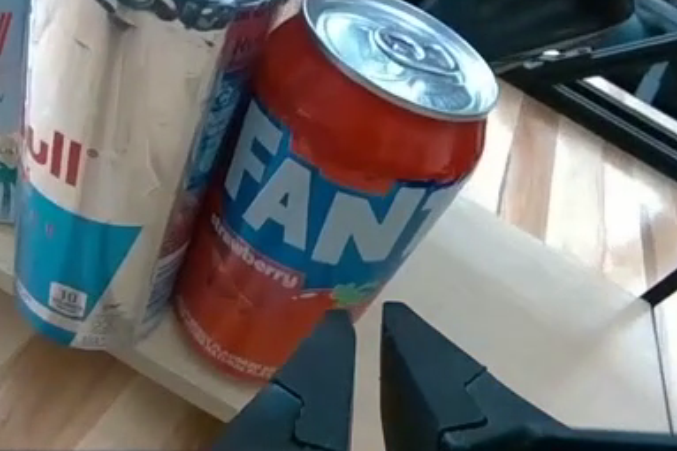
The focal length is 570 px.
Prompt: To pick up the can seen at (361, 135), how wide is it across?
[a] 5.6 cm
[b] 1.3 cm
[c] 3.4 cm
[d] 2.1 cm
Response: a

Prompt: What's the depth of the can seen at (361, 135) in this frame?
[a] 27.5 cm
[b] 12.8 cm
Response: b

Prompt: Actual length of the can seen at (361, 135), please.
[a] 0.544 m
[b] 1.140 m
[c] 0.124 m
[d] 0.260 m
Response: c

